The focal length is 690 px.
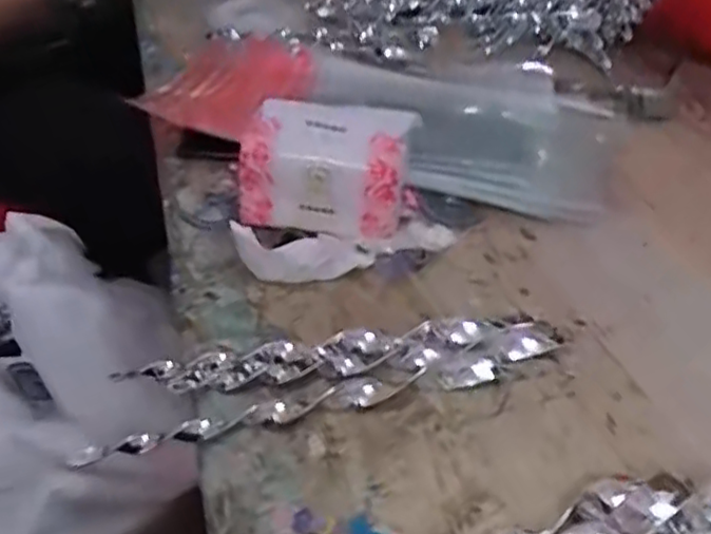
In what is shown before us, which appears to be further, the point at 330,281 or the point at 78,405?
the point at 78,405

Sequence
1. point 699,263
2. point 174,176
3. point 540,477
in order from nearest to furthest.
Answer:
point 540,477, point 699,263, point 174,176

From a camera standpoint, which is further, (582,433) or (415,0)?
(415,0)

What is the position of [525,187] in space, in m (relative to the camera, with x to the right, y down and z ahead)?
(0.191, -0.089, 0.779)

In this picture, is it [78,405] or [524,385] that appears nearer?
[524,385]

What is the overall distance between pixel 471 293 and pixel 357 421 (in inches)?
7.01

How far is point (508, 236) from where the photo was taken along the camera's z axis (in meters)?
0.647

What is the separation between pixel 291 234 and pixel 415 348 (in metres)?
0.171

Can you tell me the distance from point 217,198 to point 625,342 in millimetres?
389

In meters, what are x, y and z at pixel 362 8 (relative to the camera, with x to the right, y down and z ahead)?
(0.013, -0.480, 1.291)

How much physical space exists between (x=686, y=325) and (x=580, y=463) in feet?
0.573

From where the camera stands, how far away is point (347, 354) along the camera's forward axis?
1.592ft

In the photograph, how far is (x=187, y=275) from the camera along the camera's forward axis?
0.568 meters

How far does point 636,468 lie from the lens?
0.450m

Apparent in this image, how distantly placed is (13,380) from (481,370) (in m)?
0.607

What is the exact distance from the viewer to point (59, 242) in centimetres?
80.1

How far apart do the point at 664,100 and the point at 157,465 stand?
753 mm

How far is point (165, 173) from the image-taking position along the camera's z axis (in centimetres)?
73.1

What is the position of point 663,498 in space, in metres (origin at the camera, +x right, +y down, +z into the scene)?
(0.177, 0.134, 0.400)

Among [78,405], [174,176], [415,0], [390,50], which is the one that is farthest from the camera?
[415,0]

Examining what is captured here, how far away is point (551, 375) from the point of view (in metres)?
0.514

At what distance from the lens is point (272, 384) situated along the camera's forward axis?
0.480 m

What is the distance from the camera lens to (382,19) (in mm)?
1170
